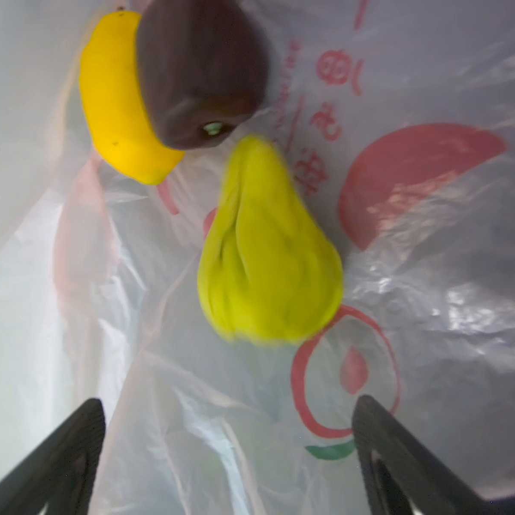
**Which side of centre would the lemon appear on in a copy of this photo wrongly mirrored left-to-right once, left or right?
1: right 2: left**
1

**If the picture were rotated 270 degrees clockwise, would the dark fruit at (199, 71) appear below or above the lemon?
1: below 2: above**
2

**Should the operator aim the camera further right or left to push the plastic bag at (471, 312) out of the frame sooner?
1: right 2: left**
2

